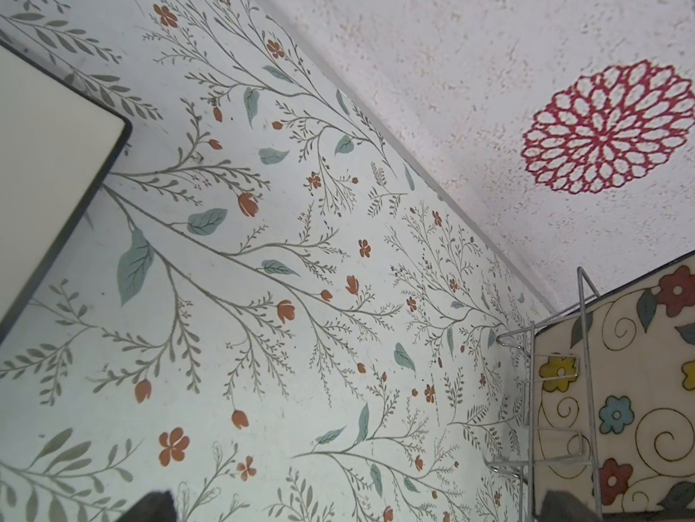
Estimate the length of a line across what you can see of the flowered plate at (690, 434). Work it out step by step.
Actual size ≈ 21.1 cm
Edge pixels: (605, 294), (688, 518)
Size in pixels = √((688 − 605)² + (518 − 294)²) = 239 px
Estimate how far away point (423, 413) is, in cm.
35.9
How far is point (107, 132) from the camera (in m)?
0.18
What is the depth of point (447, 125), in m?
0.47
